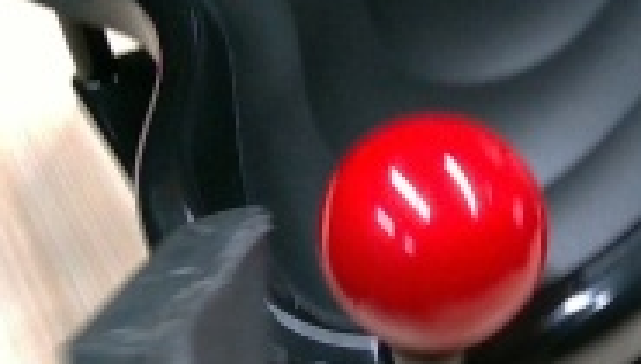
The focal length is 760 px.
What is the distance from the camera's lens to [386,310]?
0.308 feet

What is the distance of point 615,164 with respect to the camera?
0.127 meters

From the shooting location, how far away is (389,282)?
0.302ft

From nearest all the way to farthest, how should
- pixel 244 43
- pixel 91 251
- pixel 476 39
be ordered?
1. pixel 476 39
2. pixel 244 43
3. pixel 91 251

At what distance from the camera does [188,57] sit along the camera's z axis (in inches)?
7.09

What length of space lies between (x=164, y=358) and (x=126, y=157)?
25.4 centimetres

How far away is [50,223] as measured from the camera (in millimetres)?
307

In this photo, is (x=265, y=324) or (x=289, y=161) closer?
(x=265, y=324)

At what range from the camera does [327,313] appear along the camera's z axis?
0.399 feet

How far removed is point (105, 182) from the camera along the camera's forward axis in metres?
0.320

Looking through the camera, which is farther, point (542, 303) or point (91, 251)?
point (91, 251)

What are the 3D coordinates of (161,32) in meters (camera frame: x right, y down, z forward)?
(-0.037, -0.035, 0.189)

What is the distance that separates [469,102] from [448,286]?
0.069 meters

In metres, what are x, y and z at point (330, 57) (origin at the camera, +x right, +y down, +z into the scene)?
(0.003, -0.028, 0.175)

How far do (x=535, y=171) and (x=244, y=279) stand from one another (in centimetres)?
6.9

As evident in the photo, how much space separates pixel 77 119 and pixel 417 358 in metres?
0.274

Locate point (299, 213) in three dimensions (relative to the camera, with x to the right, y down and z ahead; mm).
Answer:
(-3, 6, 150)

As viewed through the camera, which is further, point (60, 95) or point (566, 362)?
point (60, 95)

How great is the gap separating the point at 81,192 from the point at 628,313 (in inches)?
9.82

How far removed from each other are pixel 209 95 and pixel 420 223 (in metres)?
0.092

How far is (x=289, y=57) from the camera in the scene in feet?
0.587

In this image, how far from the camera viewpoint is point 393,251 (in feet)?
0.299

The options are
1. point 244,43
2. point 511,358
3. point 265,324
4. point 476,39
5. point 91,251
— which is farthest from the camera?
point 91,251
